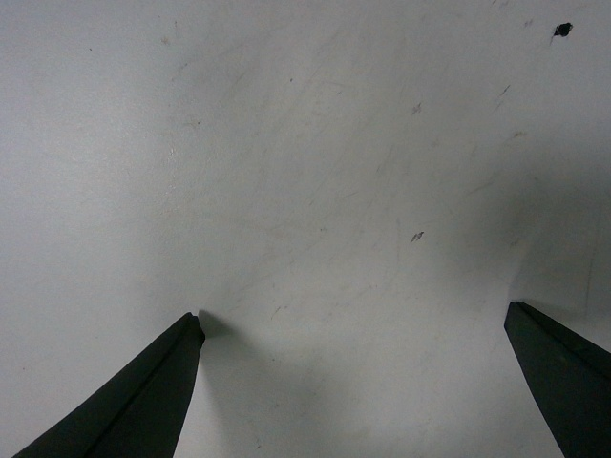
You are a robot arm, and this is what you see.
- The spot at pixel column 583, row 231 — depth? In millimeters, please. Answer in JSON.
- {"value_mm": 96}
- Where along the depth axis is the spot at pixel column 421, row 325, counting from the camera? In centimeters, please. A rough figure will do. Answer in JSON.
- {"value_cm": 10}
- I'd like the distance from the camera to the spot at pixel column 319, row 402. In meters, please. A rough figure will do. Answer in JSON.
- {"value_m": 0.11}
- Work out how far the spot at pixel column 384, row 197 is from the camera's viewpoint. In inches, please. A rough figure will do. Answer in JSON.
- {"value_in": 4}
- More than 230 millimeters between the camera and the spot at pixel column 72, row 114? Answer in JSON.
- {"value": false}
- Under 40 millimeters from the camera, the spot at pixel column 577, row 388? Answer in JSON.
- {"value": false}
